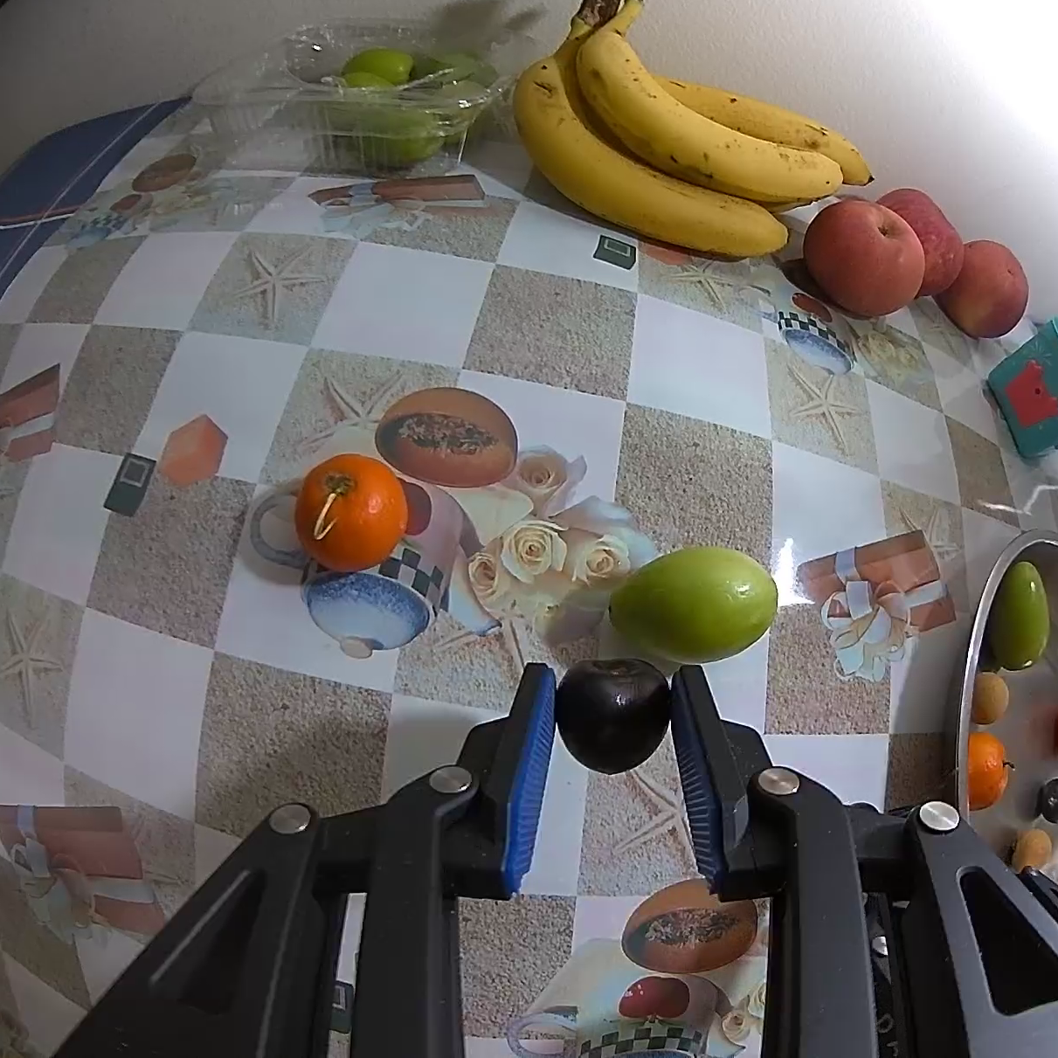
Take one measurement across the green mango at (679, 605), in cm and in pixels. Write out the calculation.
Real size ≈ 5.6 cm
Edges: (608, 605), (777, 605)
Size in pixels = 777 - 608 = 169 px
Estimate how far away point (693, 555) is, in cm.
16.8
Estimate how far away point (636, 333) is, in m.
0.226
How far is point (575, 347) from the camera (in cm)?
21.5
